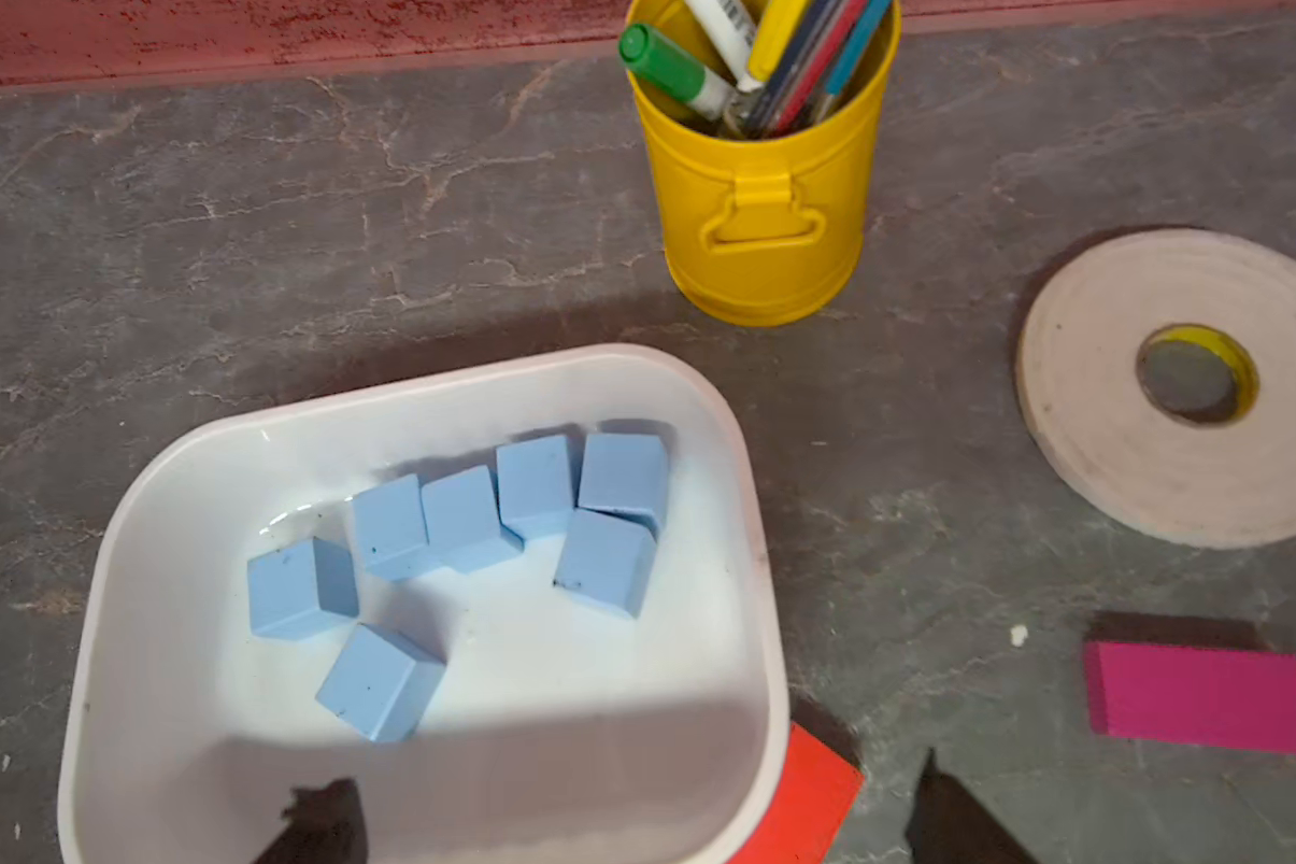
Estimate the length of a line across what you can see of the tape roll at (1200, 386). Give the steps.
True size ≈ 12.5 cm
Edge pixels: (1134, 529), (1273, 250)
Size in pixels = √((1273 - 1134)² + (529 - 250)²) = 312 px
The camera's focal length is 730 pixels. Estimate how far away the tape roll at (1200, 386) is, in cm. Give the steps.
Distance from the camera = focal length × true size / size in pixels = 730 × 12.5 / 312 = 29.2 cm
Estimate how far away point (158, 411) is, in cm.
37.2
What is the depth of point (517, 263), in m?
0.365
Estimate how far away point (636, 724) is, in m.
0.276
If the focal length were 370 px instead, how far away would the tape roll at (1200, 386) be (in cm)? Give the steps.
Distance from the camera = focal length × true size / size in pixels = 370 × 12.5 / 312 = 14.8 cm
